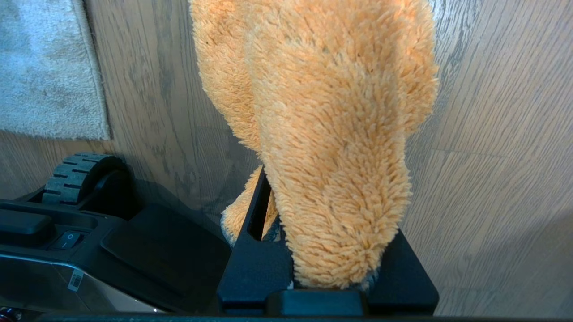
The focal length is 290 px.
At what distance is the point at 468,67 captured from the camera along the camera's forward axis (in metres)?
0.374

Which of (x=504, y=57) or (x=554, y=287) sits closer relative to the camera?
(x=504, y=57)

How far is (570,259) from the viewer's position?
0.523m

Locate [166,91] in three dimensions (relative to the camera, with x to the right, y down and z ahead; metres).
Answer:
(-0.185, -0.108, 0.436)

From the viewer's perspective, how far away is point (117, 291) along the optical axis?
0.324 meters

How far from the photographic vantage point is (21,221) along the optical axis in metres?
0.330

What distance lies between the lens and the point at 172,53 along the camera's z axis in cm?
40.9

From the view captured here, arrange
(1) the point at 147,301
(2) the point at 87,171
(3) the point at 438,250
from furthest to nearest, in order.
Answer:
(3) the point at 438,250 > (2) the point at 87,171 > (1) the point at 147,301

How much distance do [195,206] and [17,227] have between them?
0.823 feet

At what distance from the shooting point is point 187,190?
1.701ft

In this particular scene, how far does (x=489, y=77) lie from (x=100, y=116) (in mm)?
576

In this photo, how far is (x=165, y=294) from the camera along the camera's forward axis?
367 millimetres

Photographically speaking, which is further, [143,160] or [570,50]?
[143,160]

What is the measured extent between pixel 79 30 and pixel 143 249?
1.034 feet

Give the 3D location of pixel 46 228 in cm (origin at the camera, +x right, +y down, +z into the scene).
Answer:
(-28.7, 7.9, 33.8)

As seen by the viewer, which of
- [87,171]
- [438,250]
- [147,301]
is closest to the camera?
[147,301]

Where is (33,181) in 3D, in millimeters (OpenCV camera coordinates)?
(-484, 36, 538)

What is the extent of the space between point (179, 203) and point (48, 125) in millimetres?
241

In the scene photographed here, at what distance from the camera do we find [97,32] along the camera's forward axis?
40.3 centimetres

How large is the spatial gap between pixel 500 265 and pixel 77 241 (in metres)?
0.703

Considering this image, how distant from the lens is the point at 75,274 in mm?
315

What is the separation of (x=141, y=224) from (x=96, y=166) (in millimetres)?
113
